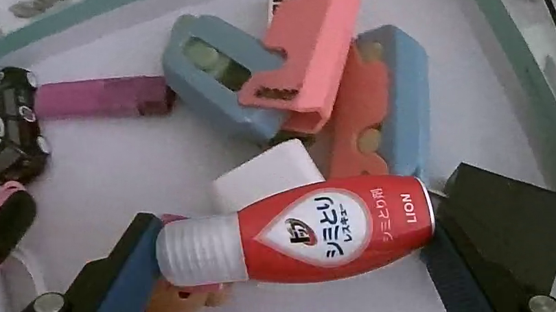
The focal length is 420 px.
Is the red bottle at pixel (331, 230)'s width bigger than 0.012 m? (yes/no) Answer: Yes.
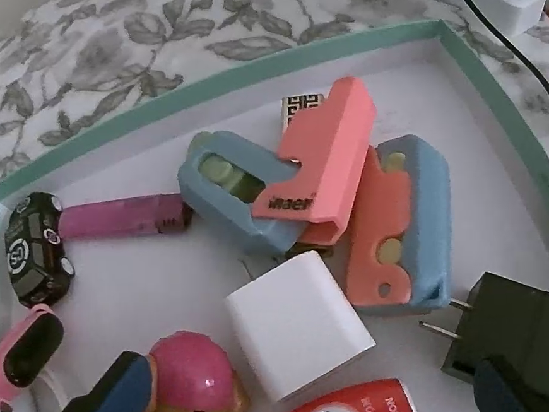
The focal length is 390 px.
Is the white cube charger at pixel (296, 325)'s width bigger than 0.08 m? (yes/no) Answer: No.
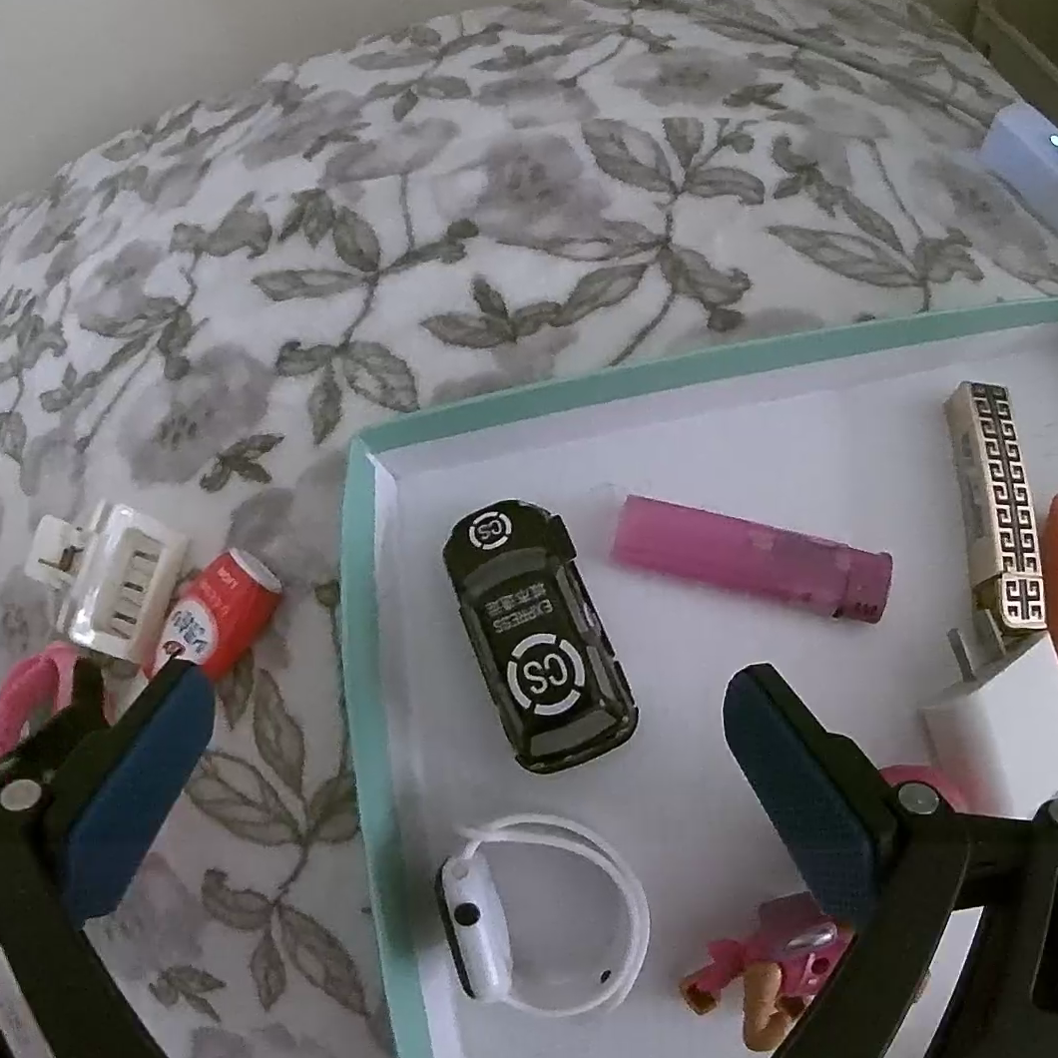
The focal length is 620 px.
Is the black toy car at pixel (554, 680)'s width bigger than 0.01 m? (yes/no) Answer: Yes.
